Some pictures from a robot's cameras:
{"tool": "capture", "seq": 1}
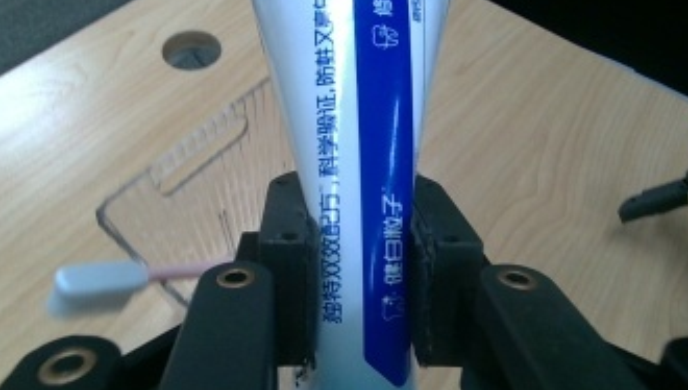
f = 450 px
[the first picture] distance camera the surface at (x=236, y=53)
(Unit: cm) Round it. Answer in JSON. {"result_cm": 38}
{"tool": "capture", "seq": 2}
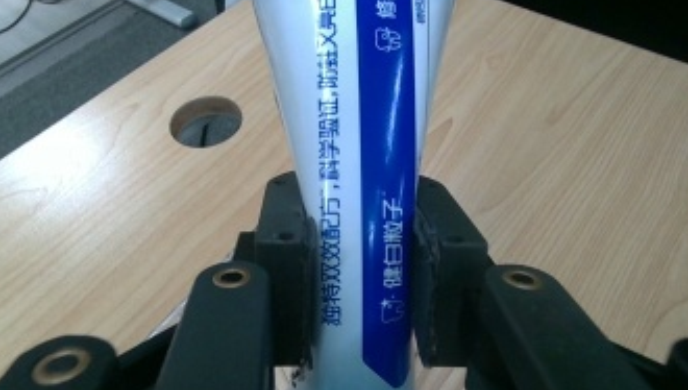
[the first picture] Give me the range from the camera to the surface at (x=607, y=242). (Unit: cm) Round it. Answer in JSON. {"result_cm": 33}
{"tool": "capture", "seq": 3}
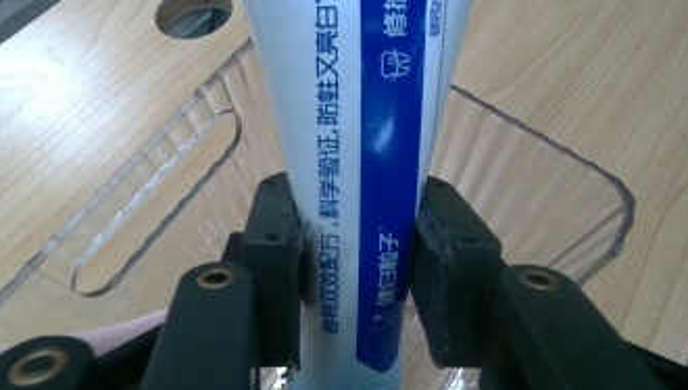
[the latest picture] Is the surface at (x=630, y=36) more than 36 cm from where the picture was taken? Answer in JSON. {"result": false}
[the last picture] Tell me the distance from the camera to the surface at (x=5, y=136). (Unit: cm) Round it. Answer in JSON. {"result_cm": 24}
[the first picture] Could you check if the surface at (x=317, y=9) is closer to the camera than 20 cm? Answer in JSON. {"result": true}
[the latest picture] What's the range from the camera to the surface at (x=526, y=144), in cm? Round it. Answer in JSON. {"result_cm": 23}
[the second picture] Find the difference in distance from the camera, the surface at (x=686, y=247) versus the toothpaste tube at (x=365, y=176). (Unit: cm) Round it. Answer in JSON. {"result_cm": 16}
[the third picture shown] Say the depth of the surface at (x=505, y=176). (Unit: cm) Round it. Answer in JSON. {"result_cm": 22}
